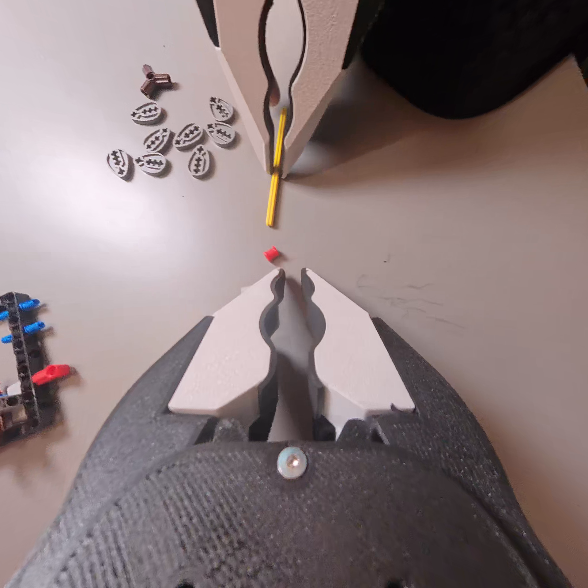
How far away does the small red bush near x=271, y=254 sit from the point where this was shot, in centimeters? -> Approximately 16 centimeters
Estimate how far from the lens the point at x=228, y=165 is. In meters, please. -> Approximately 0.17 meters
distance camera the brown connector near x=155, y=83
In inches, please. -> Approximately 7 inches
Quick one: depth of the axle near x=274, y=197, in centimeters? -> Approximately 16 centimeters
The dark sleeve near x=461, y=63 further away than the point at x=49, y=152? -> Nope
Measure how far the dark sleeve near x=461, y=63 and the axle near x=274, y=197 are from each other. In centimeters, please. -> Approximately 14 centimeters
